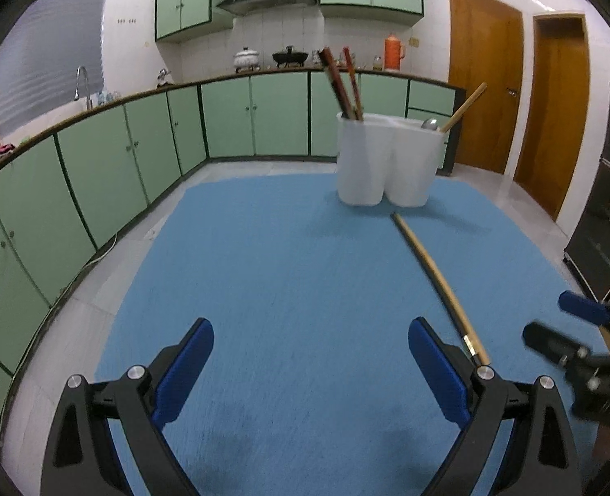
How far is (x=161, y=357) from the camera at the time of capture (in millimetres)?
75

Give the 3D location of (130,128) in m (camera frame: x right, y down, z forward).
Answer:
(-1.024, -0.706, 1.083)

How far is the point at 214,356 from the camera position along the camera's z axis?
0.585 ft

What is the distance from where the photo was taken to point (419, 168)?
1.021 feet

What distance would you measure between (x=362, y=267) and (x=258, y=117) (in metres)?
1.922

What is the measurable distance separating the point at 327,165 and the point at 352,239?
172.6 cm

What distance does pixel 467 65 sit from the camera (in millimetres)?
1511

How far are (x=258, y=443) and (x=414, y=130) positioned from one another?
356 millimetres

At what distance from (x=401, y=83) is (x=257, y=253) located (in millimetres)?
1822

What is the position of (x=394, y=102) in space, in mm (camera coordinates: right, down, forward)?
(647, -1075, 1539)

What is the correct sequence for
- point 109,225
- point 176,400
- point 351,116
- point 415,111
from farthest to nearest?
point 415,111, point 109,225, point 351,116, point 176,400

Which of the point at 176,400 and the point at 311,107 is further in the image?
the point at 311,107

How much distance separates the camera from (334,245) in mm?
286

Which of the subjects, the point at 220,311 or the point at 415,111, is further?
the point at 415,111

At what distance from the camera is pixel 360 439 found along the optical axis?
0.412 feet

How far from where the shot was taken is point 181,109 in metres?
1.532

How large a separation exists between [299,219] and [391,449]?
27.9 cm

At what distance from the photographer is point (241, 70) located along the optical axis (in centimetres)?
172.7

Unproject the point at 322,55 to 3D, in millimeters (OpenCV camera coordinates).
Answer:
(16, -201, 205)

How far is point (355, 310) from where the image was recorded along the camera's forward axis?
21.4 cm

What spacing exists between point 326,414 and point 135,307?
21.2 centimetres

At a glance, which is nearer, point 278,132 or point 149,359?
point 149,359

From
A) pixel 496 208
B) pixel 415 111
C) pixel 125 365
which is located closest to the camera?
pixel 125 365
